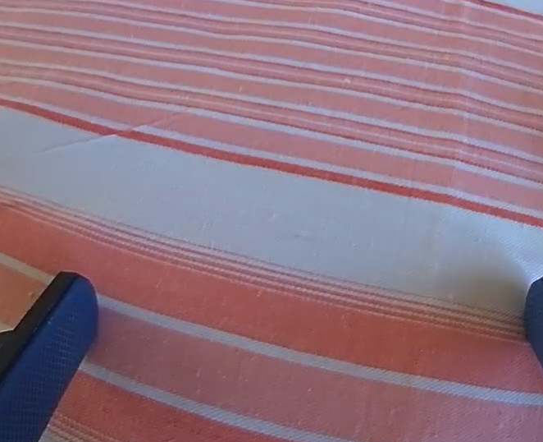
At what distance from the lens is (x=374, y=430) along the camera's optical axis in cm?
9.9

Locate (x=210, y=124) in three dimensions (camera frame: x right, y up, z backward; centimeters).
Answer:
(-1.7, 2.6, -13.5)

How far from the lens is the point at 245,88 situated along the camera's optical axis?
14.0 centimetres

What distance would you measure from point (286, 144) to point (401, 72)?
42mm

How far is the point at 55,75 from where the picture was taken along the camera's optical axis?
147 mm

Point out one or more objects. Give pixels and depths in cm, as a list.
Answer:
- striped tablecloth (234,87): 14.0 cm

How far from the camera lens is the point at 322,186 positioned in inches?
4.92

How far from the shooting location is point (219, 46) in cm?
14.8

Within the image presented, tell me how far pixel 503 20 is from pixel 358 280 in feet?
0.341

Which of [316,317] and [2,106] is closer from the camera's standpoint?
[316,317]

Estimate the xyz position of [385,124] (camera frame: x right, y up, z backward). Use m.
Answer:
(0.031, 0.026, -0.132)

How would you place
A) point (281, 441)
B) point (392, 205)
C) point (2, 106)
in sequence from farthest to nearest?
point (2, 106), point (392, 205), point (281, 441)

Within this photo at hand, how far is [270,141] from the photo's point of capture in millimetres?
132

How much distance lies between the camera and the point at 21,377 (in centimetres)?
8.2

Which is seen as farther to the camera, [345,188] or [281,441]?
[345,188]

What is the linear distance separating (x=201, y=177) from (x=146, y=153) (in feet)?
0.058

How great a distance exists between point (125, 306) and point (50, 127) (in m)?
0.061

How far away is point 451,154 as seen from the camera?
126mm
